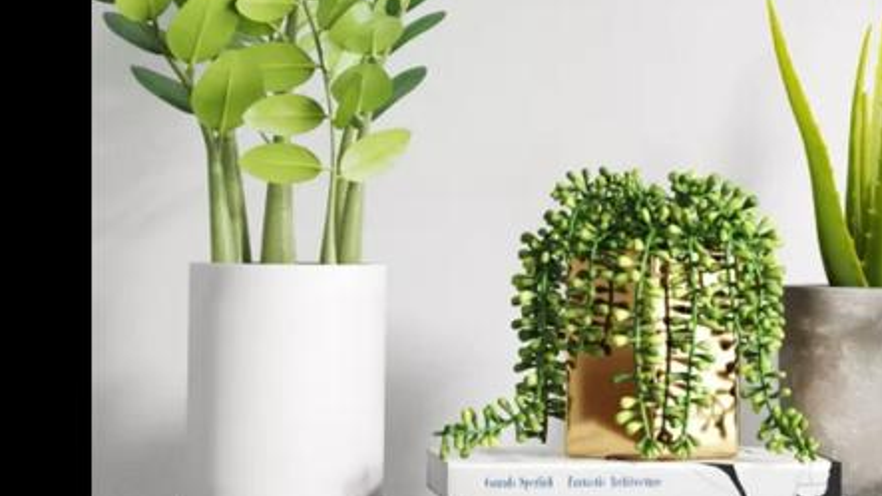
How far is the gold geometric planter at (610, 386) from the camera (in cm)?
276.8
